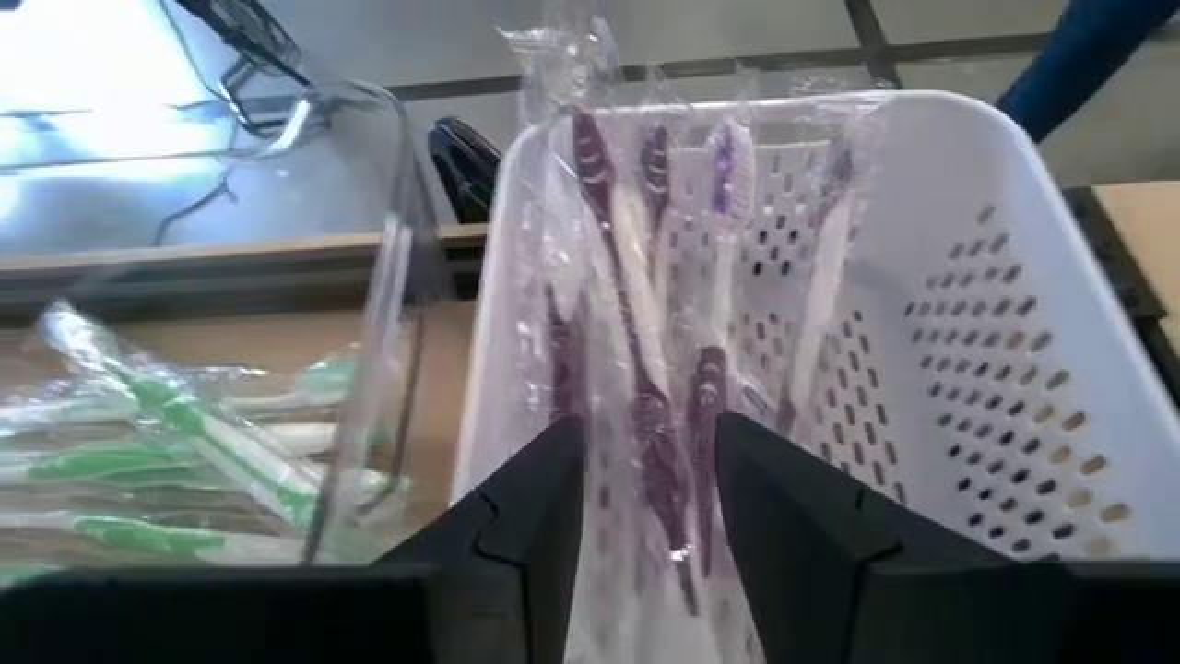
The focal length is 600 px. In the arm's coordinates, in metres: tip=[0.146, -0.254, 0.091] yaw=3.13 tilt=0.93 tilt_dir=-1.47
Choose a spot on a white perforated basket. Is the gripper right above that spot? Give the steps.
White perforated basket: at (998, 417)
Spot straight below the gripper: (671, 501)
Error right in the image ≈ 0.095 m
Error up in the image ≈ 0.028 m
Image right, in the arm's axes = (cos(yaw), sin(yaw)) = (cos(3.13), sin(3.13)) = (-1.000, 0.012)
Image up, in the arm's axes = (-sin(yaw), cos(yaw)) = (-0.012, -1.000)
Move = error right × image right + error up × image up = 0.095 × (-1.000, 0.012) + 0.028 × (-0.012, -1.000) = (-0.095, -0.027) m
Target = tip + move = (0.146, -0.254) + (-0.095, -0.027) = (0.051, -0.281) m
Length of the move = √((-0.095)² + (-0.027)²) = 0.099 m
Lined up (within 0.02 m)? 0.099 ≥ 0.02, so no
